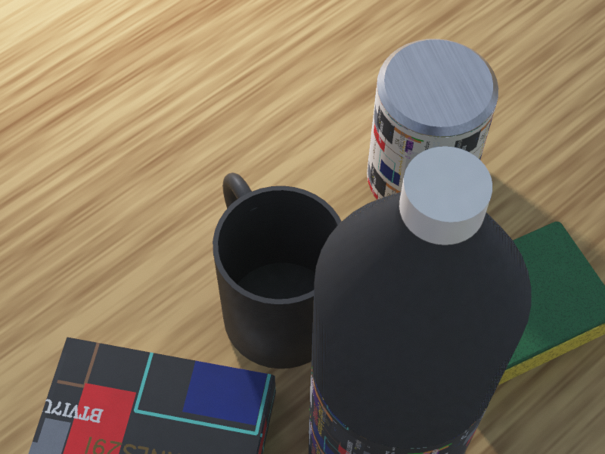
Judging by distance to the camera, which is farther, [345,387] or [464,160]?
[345,387]

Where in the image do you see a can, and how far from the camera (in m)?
(428, 107), 0.604 m

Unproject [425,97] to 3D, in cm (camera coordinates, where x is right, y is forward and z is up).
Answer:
(7.4, 60.8, 7.7)

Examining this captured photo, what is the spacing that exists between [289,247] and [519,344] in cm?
15.6

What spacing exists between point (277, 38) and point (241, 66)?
3.8cm

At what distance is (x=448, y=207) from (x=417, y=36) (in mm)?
458

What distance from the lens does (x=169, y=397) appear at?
598 mm

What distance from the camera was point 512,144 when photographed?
0.724m

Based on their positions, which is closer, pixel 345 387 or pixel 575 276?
pixel 345 387

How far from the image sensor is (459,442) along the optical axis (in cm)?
47.5

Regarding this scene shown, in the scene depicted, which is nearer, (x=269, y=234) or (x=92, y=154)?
(x=269, y=234)

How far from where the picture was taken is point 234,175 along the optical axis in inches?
24.17

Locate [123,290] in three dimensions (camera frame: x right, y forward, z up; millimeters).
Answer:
(-118, 666, -42)

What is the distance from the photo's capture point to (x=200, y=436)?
23.09 inches

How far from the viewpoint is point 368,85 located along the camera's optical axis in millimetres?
749

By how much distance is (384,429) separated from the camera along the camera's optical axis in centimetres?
43.9

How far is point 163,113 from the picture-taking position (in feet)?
2.414

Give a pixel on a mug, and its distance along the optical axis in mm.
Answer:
(271,265), 671 mm

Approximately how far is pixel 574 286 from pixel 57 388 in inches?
12.69
